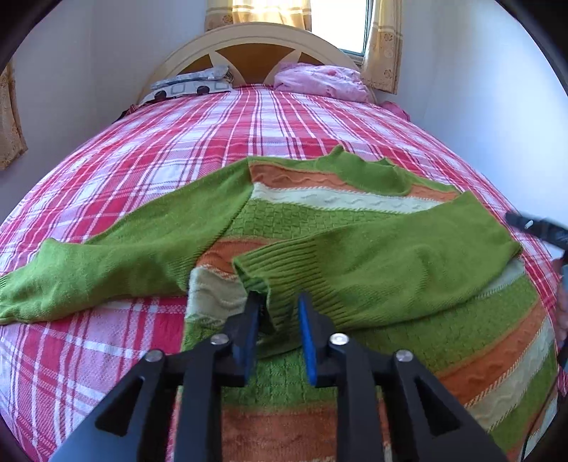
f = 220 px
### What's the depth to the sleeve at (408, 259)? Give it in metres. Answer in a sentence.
The camera depth at the sleeve at (408, 259) is 0.156 metres.

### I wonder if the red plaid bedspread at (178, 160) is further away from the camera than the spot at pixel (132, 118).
no

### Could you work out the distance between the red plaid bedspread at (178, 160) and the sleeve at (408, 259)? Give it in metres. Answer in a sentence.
Between the red plaid bedspread at (178, 160) and the sleeve at (408, 259), the distance is 0.331 metres.

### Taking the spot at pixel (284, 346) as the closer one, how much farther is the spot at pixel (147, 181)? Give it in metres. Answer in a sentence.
The spot at pixel (147, 181) sits deeper in the scene than the spot at pixel (284, 346), by 0.140 metres.

